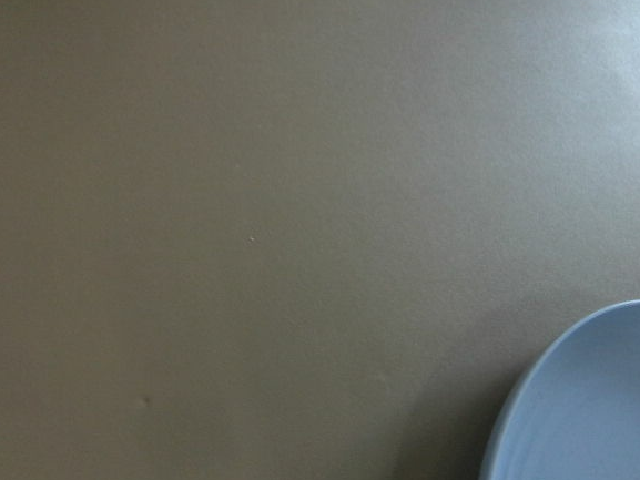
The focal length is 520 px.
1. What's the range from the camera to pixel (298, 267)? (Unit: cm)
The z-distance from the camera to pixel (298, 267) is 22.7 centimeters.
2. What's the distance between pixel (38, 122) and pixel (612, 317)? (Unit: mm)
A straight line from pixel (38, 122) to pixel (612, 317) would be 268 millimeters long.
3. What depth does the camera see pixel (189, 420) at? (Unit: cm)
Along the camera's viewing axis, pixel (189, 420) is 19.8 centimeters out.
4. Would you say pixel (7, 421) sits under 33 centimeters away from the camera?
yes
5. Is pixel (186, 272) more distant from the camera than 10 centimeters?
yes
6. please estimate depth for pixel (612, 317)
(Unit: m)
From the lens, pixel (612, 317) is about 0.244 meters away.
